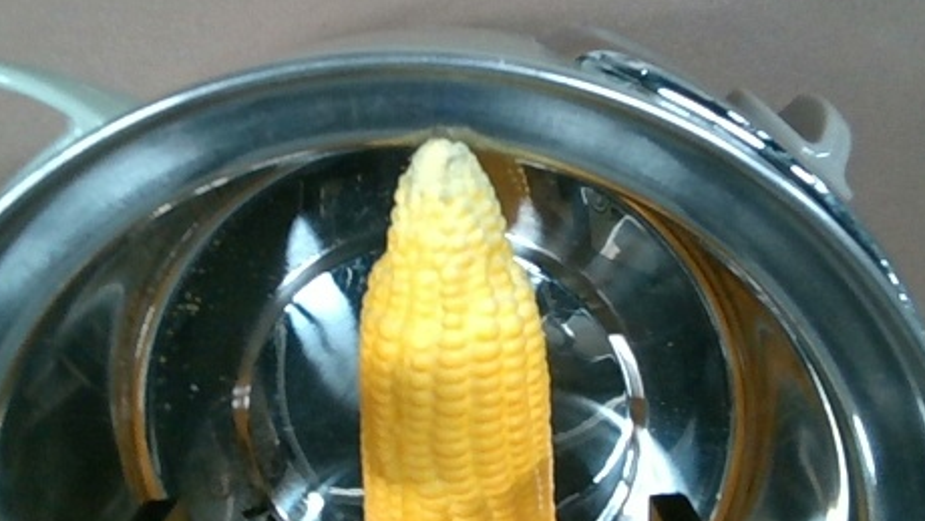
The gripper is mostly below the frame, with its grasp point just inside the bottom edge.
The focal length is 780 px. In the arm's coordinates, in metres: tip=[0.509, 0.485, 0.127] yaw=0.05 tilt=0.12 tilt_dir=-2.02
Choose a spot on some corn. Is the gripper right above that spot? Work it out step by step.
Corn: at (457, 489)
Spot straight below the gripper: (428, 475)
Offset right in the image: about 0.007 m
Offset up in the image: about -0.004 m
Image right, in the arm's axes = (cos(yaw), sin(yaw)) = (cos(0.05), sin(0.05)) = (0.999, 0.050)
Image up, in the arm's axes = (-sin(yaw), cos(yaw)) = (-0.050, 0.999)
Move = offset right * image right + offset up * image up = 0.007 * (0.999, 0.050) + (-0.004) * (-0.050, 0.999) = (0.007, -0.004) m
New position = tip + move = (0.509, 0.485) + (0.007, -0.004) = (0.516, 0.481) m
Distance to move = sqrt(0.007^2 + (-0.004)^2) = 0.008 m
Lined up (within 0.02 m)? 0.008 < 0.02, so yes
